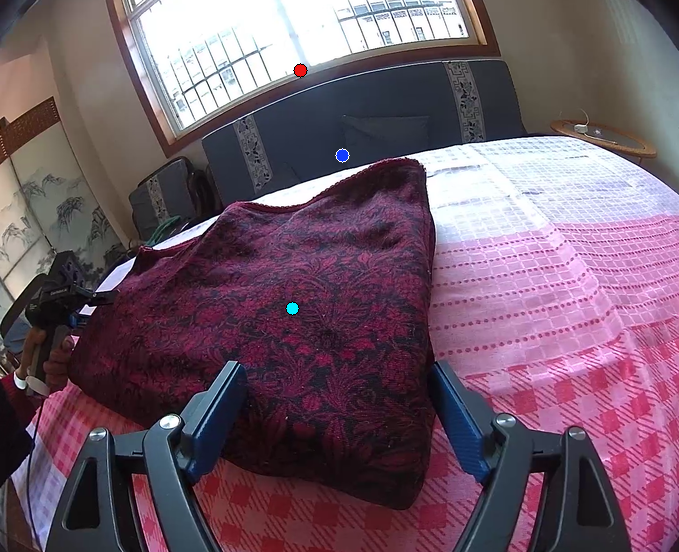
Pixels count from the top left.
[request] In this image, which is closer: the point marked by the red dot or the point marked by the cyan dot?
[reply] The point marked by the cyan dot.
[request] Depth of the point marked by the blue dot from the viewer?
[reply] Roughly 1.210 m.
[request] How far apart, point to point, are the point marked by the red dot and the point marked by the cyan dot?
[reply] Roughly 1.706 m.
